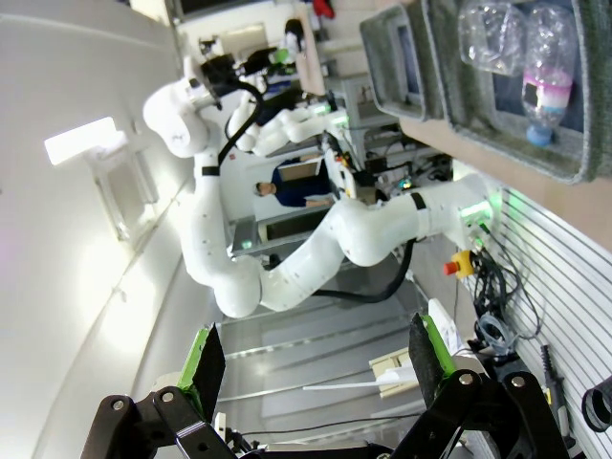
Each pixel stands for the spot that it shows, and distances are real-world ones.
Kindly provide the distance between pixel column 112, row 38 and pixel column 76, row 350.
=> approx. 3003 mm
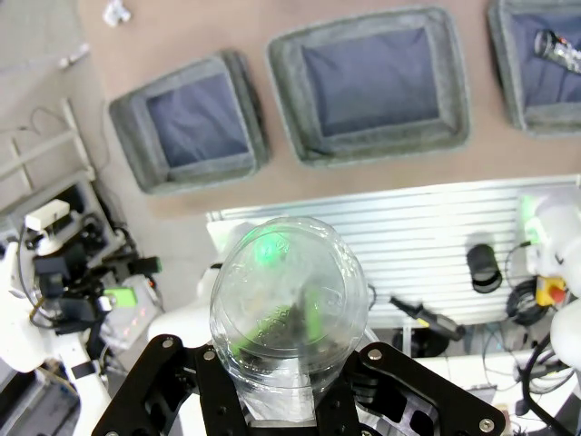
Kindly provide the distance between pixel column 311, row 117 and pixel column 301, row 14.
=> approx. 181 mm
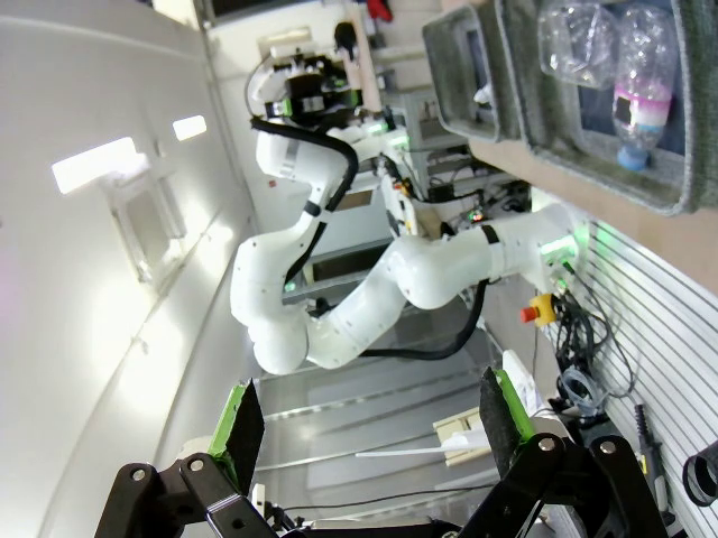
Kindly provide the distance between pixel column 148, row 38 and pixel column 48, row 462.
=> approx. 3677 mm
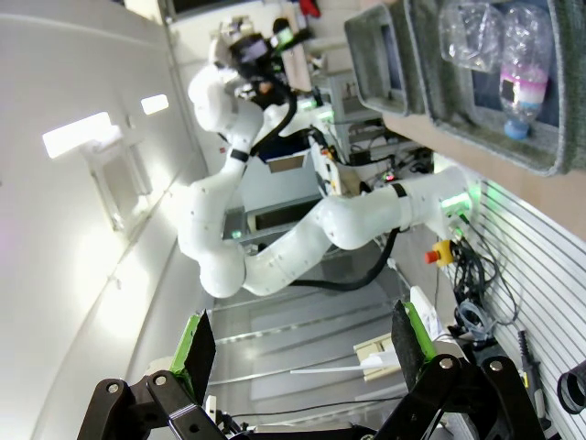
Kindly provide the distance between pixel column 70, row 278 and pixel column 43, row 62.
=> approx. 1600 mm
